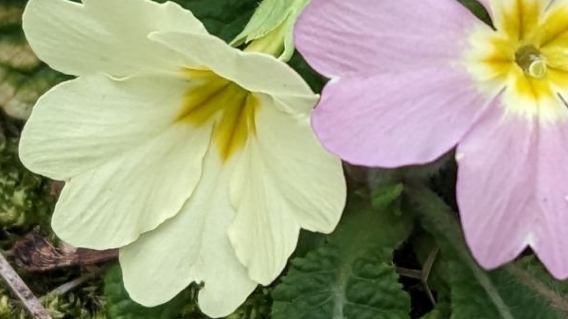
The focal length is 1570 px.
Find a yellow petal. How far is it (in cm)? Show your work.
Position in the image: (114, 155)
Opposite edges: (25, 128), (195, 183)
Size in pixels = sqrt((195 - 25)**2 + (183 - 128)**2) = 179 px
True size ~ 1.3 cm
Distance from the camera = focal length * true size / size in pixels = 1570 * 1.3 / 179 = 11.4 cm
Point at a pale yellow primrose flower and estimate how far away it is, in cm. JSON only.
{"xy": [173, 148], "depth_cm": 12.0}
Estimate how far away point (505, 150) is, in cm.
10.5
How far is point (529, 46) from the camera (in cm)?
11.6
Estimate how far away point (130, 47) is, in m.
0.114
